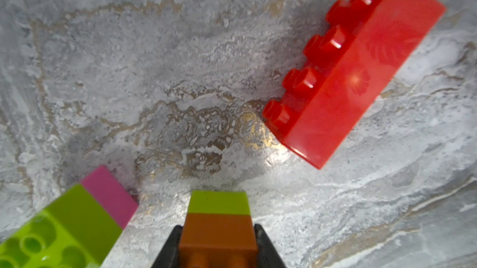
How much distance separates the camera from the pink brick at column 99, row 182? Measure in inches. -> 3.9 in.
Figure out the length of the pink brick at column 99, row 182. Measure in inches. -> 1.2 in.
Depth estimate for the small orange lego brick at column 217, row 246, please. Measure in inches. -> 2.8 in.
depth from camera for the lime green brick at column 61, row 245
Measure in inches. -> 3.0 in.
